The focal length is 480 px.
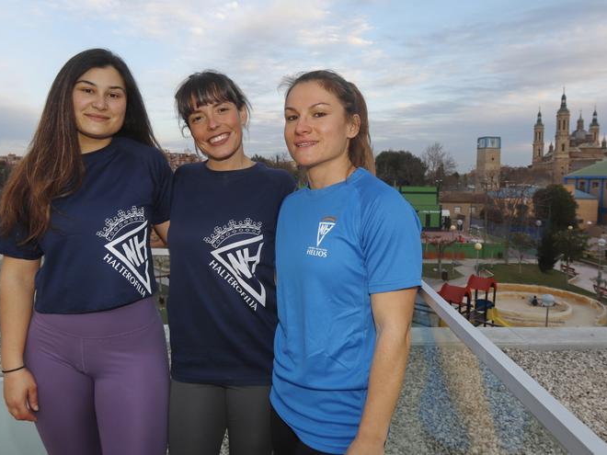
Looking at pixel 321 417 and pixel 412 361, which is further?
pixel 412 361

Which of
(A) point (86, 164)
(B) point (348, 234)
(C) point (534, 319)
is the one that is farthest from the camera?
(C) point (534, 319)

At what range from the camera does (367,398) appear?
127 cm

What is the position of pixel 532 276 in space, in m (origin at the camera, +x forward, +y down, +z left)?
(25.35, 2.50, -11.71)

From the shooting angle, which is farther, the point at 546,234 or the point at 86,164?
the point at 546,234

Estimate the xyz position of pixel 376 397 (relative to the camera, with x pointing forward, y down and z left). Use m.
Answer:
(1.26, 0.44, -0.19)

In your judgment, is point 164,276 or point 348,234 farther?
point 164,276

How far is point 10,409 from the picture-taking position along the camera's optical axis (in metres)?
1.57

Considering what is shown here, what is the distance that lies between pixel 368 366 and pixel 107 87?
1.27 m

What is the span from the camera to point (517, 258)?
3081 centimetres

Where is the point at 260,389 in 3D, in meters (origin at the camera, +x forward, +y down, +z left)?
(1.66, 0.56, 0.15)

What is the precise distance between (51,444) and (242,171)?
116 cm

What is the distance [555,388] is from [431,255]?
22.6m

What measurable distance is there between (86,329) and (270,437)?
73cm

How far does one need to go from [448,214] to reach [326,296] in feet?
144

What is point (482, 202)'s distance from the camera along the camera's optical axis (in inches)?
1976

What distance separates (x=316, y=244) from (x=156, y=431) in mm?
912

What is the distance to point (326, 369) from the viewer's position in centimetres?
137

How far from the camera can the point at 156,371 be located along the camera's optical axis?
5.44 ft

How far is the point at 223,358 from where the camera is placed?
1648 millimetres

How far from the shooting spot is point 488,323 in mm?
7620

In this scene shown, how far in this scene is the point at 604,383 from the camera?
456 centimetres

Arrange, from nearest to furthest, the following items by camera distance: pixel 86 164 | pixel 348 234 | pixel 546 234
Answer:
pixel 348 234 → pixel 86 164 → pixel 546 234
